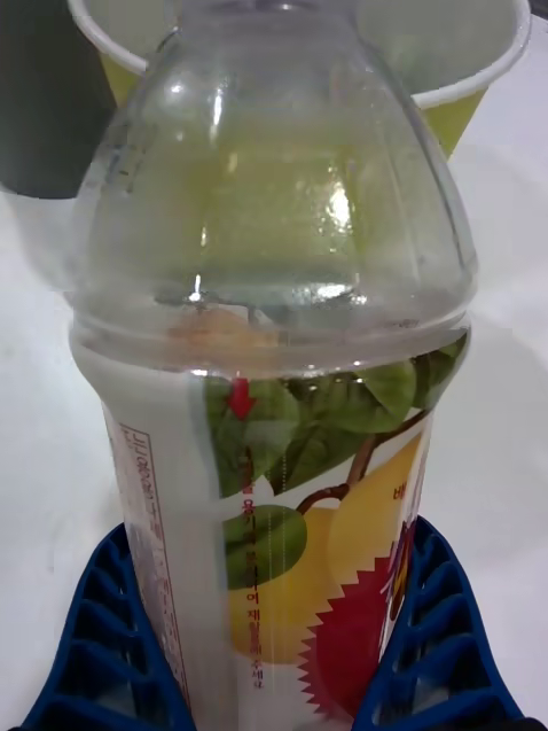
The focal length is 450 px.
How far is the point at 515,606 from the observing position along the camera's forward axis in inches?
11.29

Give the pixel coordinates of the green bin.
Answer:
(447, 122)

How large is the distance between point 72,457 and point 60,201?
27.2cm

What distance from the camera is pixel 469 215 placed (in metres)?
0.469

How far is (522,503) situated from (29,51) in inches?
18.94

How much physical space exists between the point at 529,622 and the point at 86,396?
34.1cm

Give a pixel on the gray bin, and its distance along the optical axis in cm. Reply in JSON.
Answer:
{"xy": [33, 113], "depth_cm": 36.0}

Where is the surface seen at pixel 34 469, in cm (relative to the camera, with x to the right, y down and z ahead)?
(-16.7, 7.3, 31.1)

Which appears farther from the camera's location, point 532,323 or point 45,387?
point 532,323

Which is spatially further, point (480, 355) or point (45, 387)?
point (480, 355)

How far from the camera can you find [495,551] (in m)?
0.303

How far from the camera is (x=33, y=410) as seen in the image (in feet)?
1.096

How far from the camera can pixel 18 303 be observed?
1.254ft

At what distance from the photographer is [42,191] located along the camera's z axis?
1.426ft

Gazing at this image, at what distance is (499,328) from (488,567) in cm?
20.2

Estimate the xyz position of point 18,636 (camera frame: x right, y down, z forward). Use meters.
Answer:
(-0.150, 0.159, 0.259)

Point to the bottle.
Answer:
(275, 342)

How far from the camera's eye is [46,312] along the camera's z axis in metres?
0.379

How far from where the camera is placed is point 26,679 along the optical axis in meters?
0.248

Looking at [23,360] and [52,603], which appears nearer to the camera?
[52,603]
